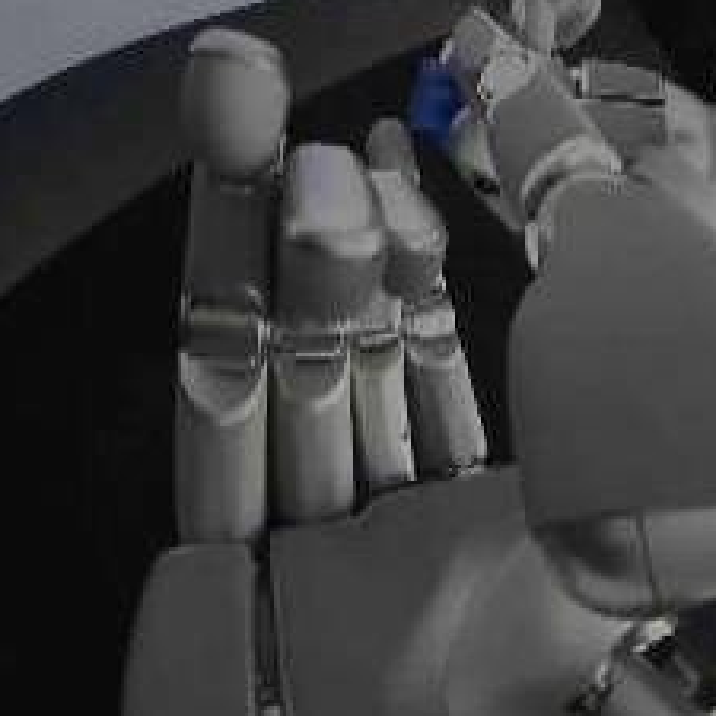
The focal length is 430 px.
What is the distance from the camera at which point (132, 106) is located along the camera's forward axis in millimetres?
229

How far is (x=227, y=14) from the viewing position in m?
0.22

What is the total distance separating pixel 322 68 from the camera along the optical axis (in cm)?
36.0

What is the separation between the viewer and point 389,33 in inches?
15.51

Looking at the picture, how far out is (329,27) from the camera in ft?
1.01

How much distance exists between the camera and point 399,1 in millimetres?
349

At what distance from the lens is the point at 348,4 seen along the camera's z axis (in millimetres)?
300
